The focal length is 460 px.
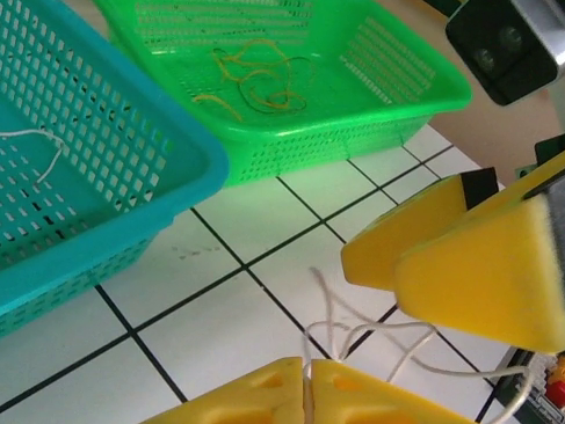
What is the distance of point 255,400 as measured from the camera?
7.4 centimetres

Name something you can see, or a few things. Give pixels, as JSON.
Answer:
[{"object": "whitish cable", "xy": [406, 324]}]

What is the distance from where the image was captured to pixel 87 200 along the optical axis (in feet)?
1.117

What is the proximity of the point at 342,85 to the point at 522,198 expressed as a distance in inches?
21.41

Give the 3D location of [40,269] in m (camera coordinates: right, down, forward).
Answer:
(-0.099, 0.024, 0.189)

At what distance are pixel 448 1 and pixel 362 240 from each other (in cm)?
57.8

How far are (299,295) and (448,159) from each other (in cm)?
33.1

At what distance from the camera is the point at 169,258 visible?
341 millimetres

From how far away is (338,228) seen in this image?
16.79 inches

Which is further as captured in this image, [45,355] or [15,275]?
[45,355]

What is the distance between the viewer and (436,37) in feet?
2.153

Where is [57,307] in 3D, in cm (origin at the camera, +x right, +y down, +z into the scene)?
(-14.0, 6.0, 28.7)

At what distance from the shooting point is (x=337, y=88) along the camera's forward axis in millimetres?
602

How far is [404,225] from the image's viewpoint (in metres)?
0.185

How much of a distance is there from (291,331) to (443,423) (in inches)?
10.77

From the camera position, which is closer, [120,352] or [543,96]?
[120,352]

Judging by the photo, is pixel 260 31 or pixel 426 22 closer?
pixel 260 31

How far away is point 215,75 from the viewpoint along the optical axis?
51.9 cm
